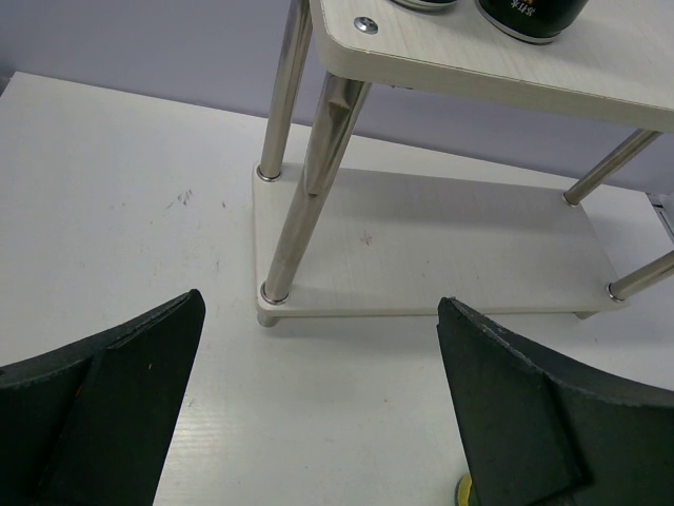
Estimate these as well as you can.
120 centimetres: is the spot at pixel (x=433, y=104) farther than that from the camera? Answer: no
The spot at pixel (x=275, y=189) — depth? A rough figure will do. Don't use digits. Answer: forty-nine centimetres
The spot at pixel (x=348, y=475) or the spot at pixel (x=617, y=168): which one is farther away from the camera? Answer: the spot at pixel (x=617, y=168)
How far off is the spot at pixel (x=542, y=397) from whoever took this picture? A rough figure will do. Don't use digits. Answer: seven centimetres
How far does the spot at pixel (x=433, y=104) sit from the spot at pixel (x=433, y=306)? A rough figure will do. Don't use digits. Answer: thirty-three centimetres
